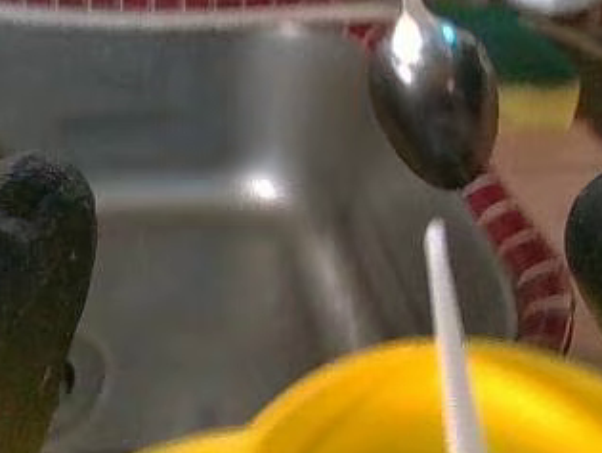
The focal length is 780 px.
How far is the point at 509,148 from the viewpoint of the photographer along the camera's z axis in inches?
14.22

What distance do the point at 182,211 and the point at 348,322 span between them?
14.6 centimetres

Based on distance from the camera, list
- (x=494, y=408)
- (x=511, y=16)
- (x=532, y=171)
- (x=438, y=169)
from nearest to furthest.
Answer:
1. (x=494, y=408)
2. (x=438, y=169)
3. (x=532, y=171)
4. (x=511, y=16)

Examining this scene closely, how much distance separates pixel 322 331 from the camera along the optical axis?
1.540ft

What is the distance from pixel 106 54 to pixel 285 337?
205mm

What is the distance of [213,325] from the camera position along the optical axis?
18.49 inches

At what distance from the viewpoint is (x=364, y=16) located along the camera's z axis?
461mm

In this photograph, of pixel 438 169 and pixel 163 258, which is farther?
pixel 163 258

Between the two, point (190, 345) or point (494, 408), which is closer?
point (494, 408)

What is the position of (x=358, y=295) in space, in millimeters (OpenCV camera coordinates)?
(33, 41, 470)

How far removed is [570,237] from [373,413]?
70 mm

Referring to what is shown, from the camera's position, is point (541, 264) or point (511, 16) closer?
point (541, 264)

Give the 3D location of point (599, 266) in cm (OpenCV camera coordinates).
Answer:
(3.7, 0.5, 9.8)

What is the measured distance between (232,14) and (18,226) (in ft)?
1.31

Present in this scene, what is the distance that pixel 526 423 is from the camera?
6.59 inches

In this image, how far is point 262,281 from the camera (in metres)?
0.50

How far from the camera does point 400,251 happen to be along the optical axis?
0.41 meters

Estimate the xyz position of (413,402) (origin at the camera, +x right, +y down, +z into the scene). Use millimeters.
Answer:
(23, 37, 167)

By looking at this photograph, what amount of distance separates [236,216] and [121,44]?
14.3cm

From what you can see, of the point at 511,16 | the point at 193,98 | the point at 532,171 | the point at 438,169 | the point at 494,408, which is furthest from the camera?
the point at 193,98

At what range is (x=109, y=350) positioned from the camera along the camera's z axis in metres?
0.45

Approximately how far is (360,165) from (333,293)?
0.08 metres

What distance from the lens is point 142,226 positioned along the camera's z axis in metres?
0.52
